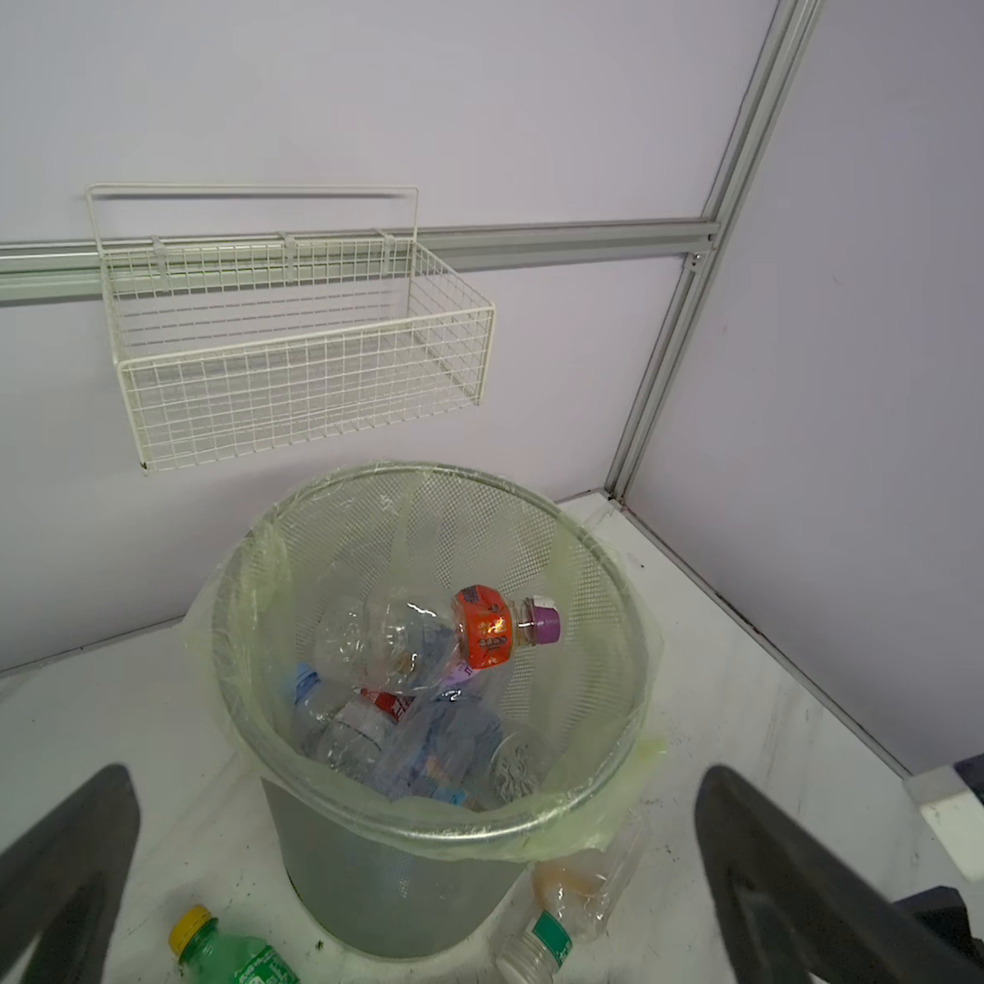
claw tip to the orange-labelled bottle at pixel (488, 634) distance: 30.6 cm
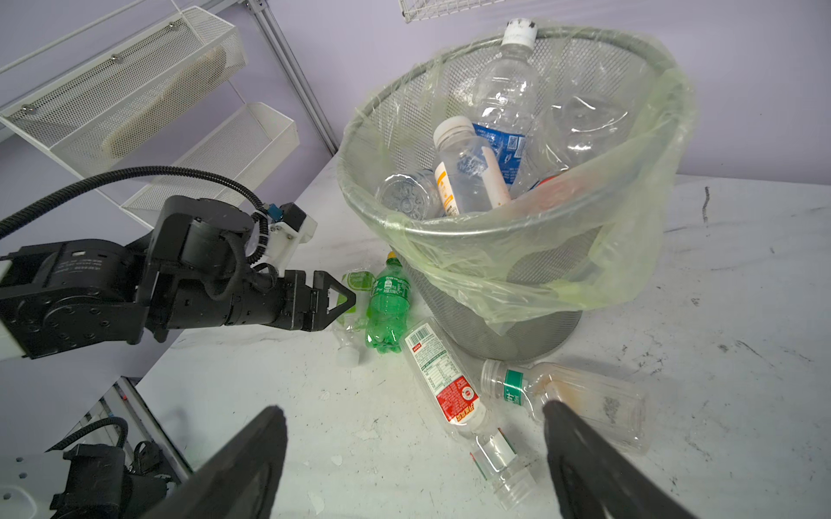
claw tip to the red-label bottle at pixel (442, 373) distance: 26.7 cm
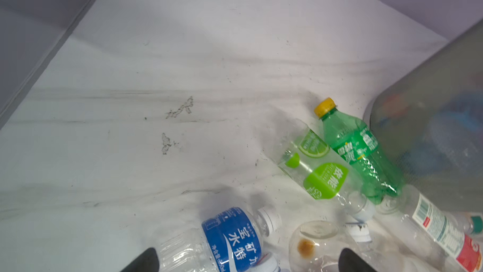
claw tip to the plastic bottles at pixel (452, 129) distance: 30.7 cm
